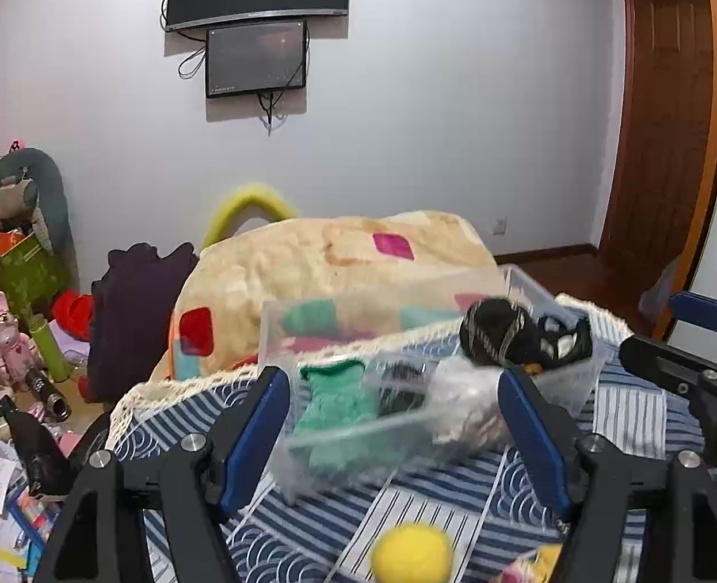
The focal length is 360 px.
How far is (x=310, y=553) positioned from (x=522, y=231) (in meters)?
2.02

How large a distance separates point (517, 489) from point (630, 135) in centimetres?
226.8

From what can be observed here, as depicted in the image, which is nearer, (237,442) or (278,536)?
(237,442)

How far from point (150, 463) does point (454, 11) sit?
5.784 feet

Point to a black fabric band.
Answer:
(502,332)

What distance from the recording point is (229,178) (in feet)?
4.43

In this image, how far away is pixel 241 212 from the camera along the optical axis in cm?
141.3

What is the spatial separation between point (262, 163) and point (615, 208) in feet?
6.78

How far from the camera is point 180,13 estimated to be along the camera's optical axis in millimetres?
903

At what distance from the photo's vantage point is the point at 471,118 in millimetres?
1466

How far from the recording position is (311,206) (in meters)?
1.51

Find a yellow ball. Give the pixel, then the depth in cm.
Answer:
(411, 559), 14.7 cm

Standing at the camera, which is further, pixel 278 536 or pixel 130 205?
pixel 130 205

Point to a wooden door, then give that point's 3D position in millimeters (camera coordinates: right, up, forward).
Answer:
(666, 110), at (1653, 995, 1185)

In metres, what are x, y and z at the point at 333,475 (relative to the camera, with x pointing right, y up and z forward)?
(-0.019, -0.120, 0.211)

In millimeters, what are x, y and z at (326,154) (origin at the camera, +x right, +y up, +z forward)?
(-143, 572, 1408)

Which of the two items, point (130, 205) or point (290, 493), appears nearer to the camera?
point (290, 493)

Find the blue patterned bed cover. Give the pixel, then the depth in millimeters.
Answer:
(303, 548), 186 millimeters

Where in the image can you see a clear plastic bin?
(579,387)

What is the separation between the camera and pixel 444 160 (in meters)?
1.55

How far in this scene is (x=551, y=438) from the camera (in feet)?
0.24

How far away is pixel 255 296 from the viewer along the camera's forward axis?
0.63 meters
